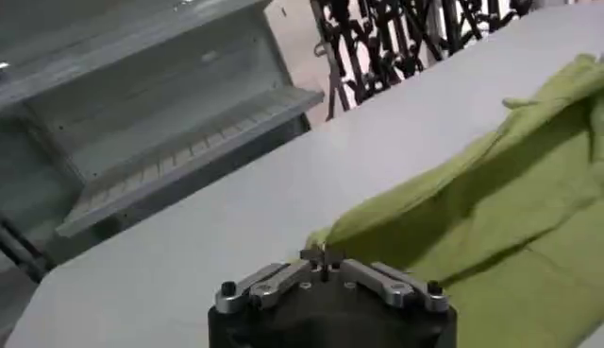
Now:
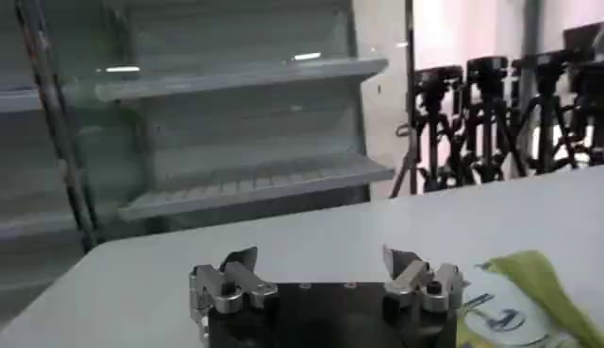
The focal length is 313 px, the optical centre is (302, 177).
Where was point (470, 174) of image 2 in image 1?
[393, 72]
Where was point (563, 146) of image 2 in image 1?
[466, 19]
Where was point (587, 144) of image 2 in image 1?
[484, 12]
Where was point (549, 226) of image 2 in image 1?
[467, 105]
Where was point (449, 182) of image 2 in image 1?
[377, 85]
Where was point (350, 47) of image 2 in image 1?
out of view
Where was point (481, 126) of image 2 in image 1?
[391, 21]
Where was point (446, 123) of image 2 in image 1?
[359, 28]
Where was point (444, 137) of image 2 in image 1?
[360, 43]
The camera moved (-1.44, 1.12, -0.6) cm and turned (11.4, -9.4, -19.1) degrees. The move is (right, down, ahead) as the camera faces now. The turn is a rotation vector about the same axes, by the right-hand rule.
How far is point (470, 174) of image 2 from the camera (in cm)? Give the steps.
Match in image 1: (393, 72)
Lens distortion: small
Without the rotation = (393, 72) rotated by (-11.4, 9.4, 19.1) degrees = (468, 177)
Disparity in y = 177 - 174 = 3 px, too small to triangulate
Depth ≈ 124.3 cm
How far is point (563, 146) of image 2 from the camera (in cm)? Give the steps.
Match in image 1: (466, 19)
Lens distortion: small
Without the rotation = (466, 19) rotated by (-11.4, 9.4, 19.1) degrees = (561, 149)
Disparity in y = 149 - 146 = 3 px, too small to triangulate
Depth ≈ 133.8 cm
